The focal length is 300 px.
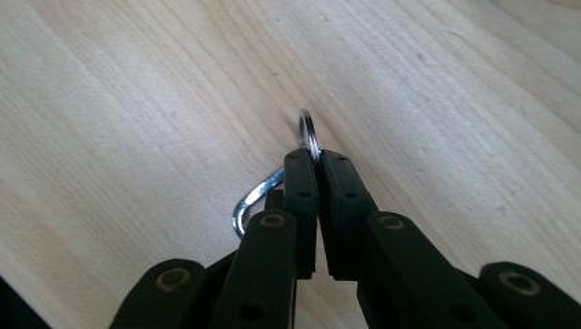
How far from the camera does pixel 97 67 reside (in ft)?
0.399

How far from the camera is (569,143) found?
0.395 feet

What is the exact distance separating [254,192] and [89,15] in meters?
0.098

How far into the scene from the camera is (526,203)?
12.3 centimetres

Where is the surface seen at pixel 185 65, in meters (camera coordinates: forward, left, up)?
(0.121, 0.042, 0.040)

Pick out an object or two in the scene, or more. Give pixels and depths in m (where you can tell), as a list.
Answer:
- thin silver key ring (308,130)
- curved metal clip (256,196): 0.124 m

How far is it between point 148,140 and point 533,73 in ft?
0.521

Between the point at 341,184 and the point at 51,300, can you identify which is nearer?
the point at 341,184

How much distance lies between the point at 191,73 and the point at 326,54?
0.182 ft

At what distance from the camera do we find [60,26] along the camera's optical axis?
0.121 meters

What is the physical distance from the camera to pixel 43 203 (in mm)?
126

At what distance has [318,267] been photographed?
12.6 centimetres

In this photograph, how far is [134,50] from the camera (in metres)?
0.121

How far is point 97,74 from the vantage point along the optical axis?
12.2 centimetres

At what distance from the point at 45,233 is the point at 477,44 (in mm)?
196

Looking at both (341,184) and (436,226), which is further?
(436,226)

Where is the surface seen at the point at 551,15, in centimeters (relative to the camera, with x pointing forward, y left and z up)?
(11.6, -10.3, 5.8)
